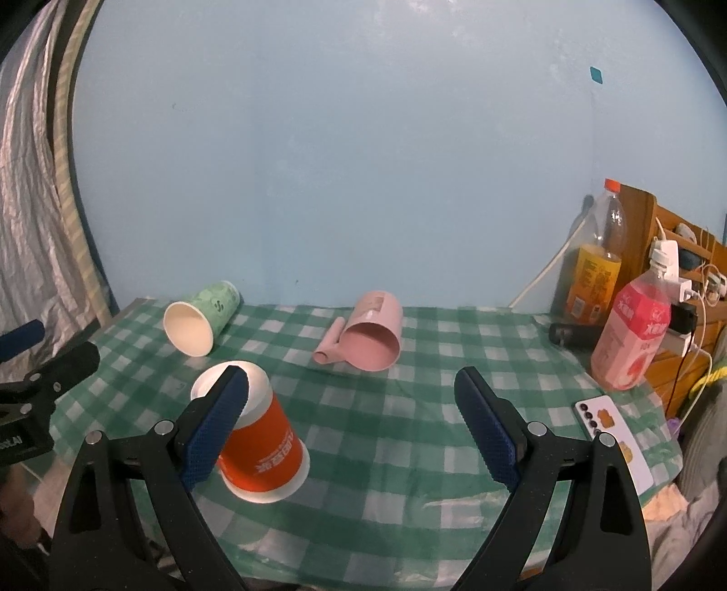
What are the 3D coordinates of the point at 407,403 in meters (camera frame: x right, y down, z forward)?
(0.061, 0.121, 0.294)

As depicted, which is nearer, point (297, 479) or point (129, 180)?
point (297, 479)

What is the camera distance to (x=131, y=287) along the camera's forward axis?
52.6 centimetres

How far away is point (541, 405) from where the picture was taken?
0.868ft

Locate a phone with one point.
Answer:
(622, 429)

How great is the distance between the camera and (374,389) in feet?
1.039

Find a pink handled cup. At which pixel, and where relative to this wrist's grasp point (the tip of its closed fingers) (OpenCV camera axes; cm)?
(373, 334), offset (2.8, 1.9, 26.6)

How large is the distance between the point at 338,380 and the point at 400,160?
311mm

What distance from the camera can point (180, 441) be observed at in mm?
60

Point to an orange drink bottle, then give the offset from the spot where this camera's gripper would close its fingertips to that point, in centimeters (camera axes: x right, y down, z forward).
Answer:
[593,268], offset (38.6, -8.0, 19.7)

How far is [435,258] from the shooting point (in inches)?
16.95

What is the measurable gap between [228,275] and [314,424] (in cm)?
32.9

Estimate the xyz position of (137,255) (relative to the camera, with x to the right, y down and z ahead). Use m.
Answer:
(-0.477, -0.090, 0.482)

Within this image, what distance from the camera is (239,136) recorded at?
365mm

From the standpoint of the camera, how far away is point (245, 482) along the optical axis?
17.8 cm

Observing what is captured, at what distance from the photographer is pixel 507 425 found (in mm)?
68

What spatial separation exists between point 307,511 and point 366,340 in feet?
0.789

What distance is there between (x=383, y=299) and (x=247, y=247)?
252 mm

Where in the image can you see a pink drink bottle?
[632, 337]

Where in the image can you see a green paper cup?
[200,321]

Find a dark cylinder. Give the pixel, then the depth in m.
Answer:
[573, 334], 0.341 m

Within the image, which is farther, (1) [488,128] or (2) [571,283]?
(2) [571,283]

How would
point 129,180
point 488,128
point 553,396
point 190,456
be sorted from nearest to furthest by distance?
point 190,456
point 553,396
point 488,128
point 129,180
